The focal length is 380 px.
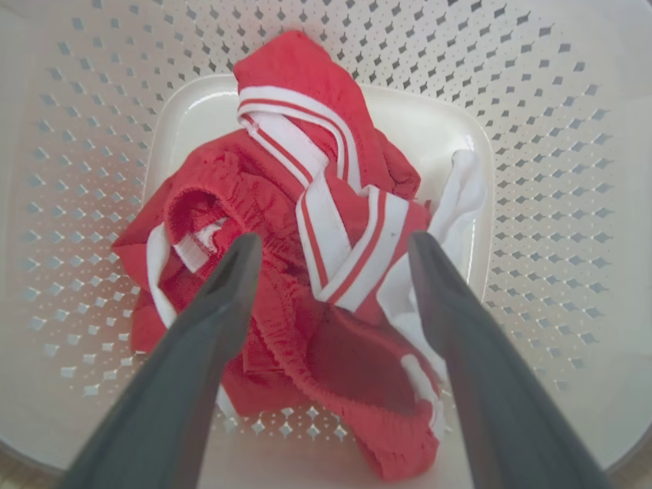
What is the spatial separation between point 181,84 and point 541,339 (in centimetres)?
28.2

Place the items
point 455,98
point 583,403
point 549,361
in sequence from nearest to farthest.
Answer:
point 583,403
point 549,361
point 455,98

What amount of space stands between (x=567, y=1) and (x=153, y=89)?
0.780 ft

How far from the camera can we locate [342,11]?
0.204m

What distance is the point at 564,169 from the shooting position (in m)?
0.221

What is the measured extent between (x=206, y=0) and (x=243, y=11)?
0.020m

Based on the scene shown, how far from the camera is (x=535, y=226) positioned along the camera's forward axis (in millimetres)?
244

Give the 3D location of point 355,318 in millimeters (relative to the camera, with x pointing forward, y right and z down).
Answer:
(186, 14, 36)

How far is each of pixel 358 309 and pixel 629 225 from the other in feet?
0.462

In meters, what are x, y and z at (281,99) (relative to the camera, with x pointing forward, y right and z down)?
(0.224, -0.027, -0.087)

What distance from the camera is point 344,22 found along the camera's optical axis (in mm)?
212

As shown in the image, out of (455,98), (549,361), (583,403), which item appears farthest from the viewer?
(455,98)

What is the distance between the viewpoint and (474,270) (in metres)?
0.293

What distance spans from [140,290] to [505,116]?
10.48 inches

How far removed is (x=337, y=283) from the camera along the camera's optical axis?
0.189 meters

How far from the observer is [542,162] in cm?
23.8

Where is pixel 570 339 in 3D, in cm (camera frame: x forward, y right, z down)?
(20.0, 13.2, 5.2)

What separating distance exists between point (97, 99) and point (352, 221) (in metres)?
0.154

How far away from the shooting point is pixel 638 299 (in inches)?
6.63

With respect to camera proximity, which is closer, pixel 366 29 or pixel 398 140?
pixel 366 29

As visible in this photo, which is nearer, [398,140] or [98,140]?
[98,140]

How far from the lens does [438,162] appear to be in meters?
0.292

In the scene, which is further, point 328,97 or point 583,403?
point 328,97
